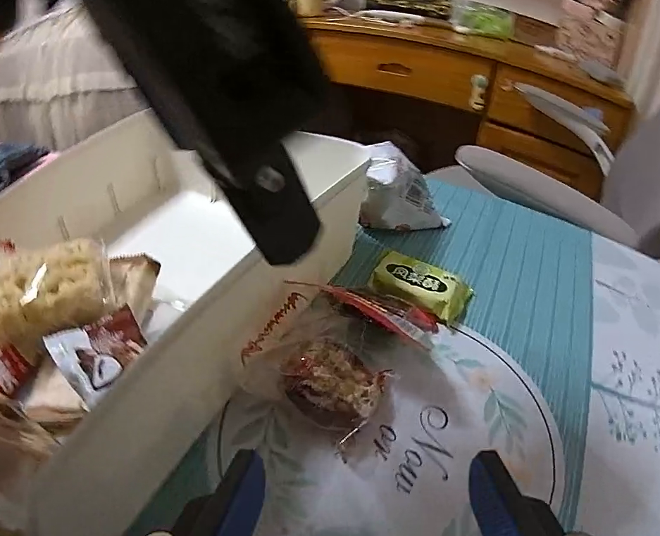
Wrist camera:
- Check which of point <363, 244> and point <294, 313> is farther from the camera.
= point <363, 244>
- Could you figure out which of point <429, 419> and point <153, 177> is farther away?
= point <153, 177>
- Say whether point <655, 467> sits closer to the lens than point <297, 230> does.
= no
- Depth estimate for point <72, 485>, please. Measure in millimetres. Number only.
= 127
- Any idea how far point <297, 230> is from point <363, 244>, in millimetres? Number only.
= 238
